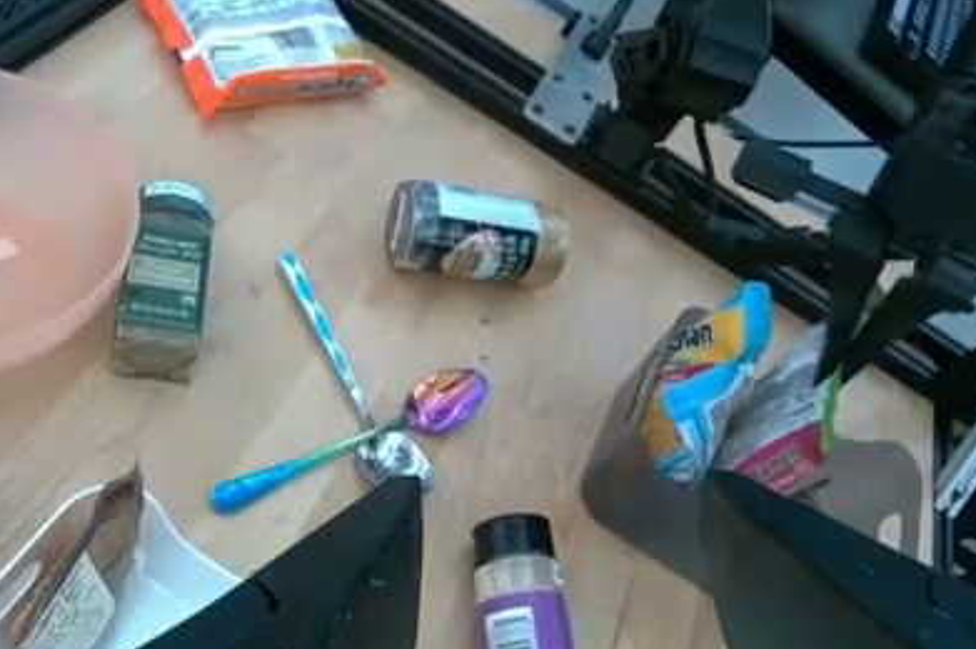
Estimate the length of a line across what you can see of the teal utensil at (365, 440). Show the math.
True size: about 17.0 cm
Edge pixels: (221, 513), (487, 380)
Apparent size = sqrt((487 - 221)^2 + (513 - 380)^2) = 297 px
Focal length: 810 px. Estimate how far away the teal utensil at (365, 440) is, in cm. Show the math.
Depth = focal length * true size / apparent size = 810 * 17.0 / 297 = 46.4 cm
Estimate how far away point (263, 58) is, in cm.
54.9
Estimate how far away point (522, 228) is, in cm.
53.1
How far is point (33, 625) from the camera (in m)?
0.28
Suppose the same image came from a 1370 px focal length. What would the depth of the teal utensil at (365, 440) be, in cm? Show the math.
Depth = focal length * true size / apparent size = 1370 * 17.0 / 297 = 78.4 cm
